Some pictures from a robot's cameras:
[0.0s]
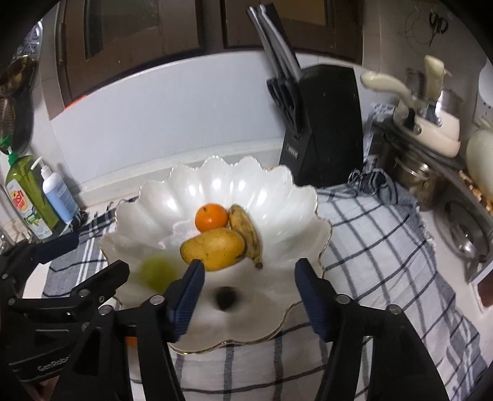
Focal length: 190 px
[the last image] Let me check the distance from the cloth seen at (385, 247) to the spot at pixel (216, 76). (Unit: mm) A string stretched from the cloth seen at (385, 247) to the spot at pixel (216, 76) would measure 405 millimetres.
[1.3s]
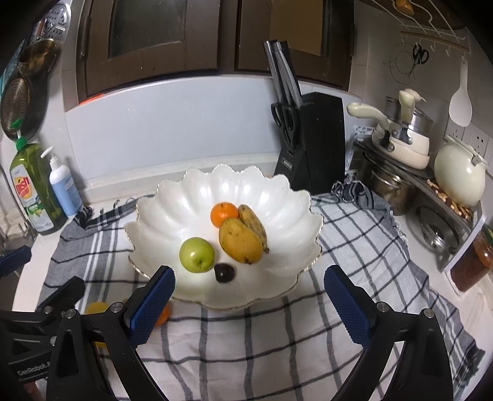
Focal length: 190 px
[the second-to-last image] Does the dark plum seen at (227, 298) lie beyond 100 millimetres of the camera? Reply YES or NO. YES
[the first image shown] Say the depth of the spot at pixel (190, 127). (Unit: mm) In camera coordinates, the spot at pixel (190, 127) has a depth of 332 millimetres.
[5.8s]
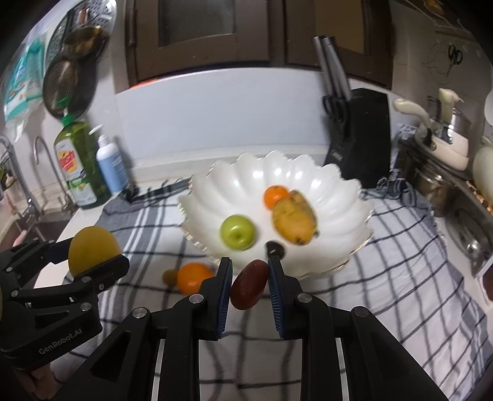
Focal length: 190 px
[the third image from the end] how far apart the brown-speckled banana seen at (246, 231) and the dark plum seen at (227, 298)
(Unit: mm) In the real scene, the brown-speckled banana seen at (246, 231) and the dark plum seen at (227, 298) are separated by 86 millimetres, point to point.
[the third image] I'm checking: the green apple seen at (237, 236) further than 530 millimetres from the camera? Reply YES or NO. NO
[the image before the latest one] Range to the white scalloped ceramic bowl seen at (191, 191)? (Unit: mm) From where the picture was taken, the white scalloped ceramic bowl seen at (191, 191) is about 352 millimetres away.
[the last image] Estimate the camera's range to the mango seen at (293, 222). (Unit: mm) The scene depth at the mango seen at (293, 222) is 256 millimetres.
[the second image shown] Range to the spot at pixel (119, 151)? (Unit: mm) The camera sees the spot at pixel (119, 151) at a depth of 344 millimetres.
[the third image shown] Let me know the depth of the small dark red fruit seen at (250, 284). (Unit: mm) The distance between the camera and the small dark red fruit seen at (250, 284) comes out to 103 millimetres.
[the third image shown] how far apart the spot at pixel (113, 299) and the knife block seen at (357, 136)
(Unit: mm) The distance separating the spot at pixel (113, 299) and the knife block seen at (357, 136) is roughly 500 millimetres.
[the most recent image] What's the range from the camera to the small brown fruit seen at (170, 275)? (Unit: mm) The distance between the lens and the small brown fruit seen at (170, 275) is 223 millimetres.
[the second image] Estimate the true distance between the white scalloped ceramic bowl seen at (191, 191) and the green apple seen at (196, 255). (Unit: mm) Between the white scalloped ceramic bowl seen at (191, 191) and the green apple seen at (196, 255), the distance is 154 millimetres.
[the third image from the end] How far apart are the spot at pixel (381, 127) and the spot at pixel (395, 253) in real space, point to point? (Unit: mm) The spot at pixel (381, 127) and the spot at pixel (395, 253) sit about 259 millimetres from each other.
